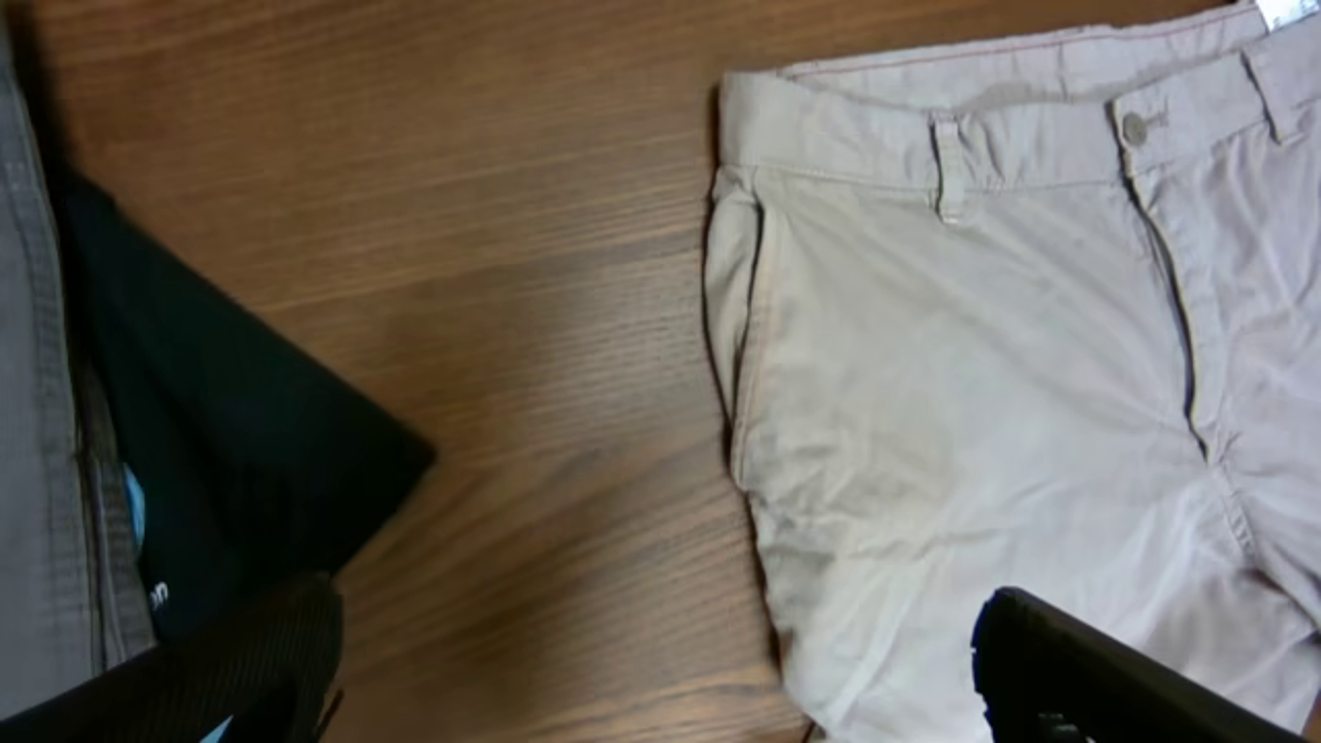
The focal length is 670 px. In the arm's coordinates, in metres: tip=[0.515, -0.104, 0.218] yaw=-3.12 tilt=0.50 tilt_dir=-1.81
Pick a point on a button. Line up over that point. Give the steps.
Button: pixel (1136, 124)
Going straight down, the gripper lands at: (594, 454)
Error right in the image ≈ 0.285 m
Error up in the image ≈ 0.175 m
Image right, in the arm's axes = (cos(yaw), sin(yaw)) = (cos(-3.12), sin(-3.12)) = (-1.000, -0.022)
Image up, in the arm's axes = (-sin(yaw), cos(yaw)) = (0.022, -1.000)
Move = error right × image right + error up × image up = 0.285 × (-1.000, -0.022) + 0.175 × (0.022, -1.000) = (-0.281, -0.181) m
New position = tip + move = (0.515, -0.104) + (-0.281, -0.181) = (0.234, -0.285) m
Length of the move = √((-0.281)² + (-0.181)²) = 0.334 m
Lined up to begin with (within 0.02 m)? 0.334 ≥ 0.02, so no
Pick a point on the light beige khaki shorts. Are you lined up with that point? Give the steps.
Light beige khaki shorts: pixel (1016, 248)
Going straight down, the gripper lands at: (594, 454)
Error right in the image ≈ 0.216 m
Error up in the image ≈ 0.106 m
Image right, in the arm's axes = (cos(yaw), sin(yaw)) = (cos(-3.12), sin(-3.12)) = (-1.000, -0.022)
Image up, in the arm's axes = (-sin(yaw), cos(yaw)) = (0.022, -1.000)
Move = error right × image right + error up × image up = 0.216 × (-1.000, -0.022) + 0.106 × (0.022, -1.000) = (-0.214, -0.111) m
New position = tip + move = (0.515, -0.104) + (-0.214, -0.111) = (0.301, -0.215) m
Length of the move = √((-0.214)² + (-0.111)²) = 0.241 m
Lined up (within 0.02 m)? 0.241 ≥ 0.02, so no
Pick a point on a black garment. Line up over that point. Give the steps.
Black garment: pixel (277, 465)
Going straight down, the gripper lands at: (594, 454)
Error right in the image ≈ -0.140 m
Error up in the image ≈ -0.004 m
Image right, in the arm's axes = (cos(yaw), sin(yaw)) = (cos(-3.12), sin(-3.12)) = (-1.000, -0.022)
Image up, in the arm's axes = (-sin(yaw), cos(yaw)) = (0.022, -1.000)
Move = error right × image right + error up × image up = -0.140 × (-1.000, -0.022) + (-0.004) × (0.022, -1.000) = (0.140, 0.007) m
New position = tip + move = (0.515, -0.104) + (0.140, 0.007) = (0.655, -0.097) m
Length of the move = √(0.140² + 0.007²) = 0.140 m
Lined up to begin with (within 0.02 m)? 0.140 ≥ 0.02, so no
